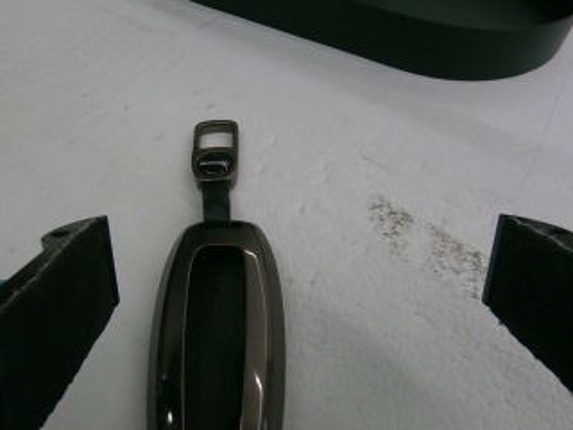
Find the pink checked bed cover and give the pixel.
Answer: No pink checked bed cover in view
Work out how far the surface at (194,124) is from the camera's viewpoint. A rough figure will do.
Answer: 19 centimeters
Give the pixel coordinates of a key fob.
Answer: (217,314)
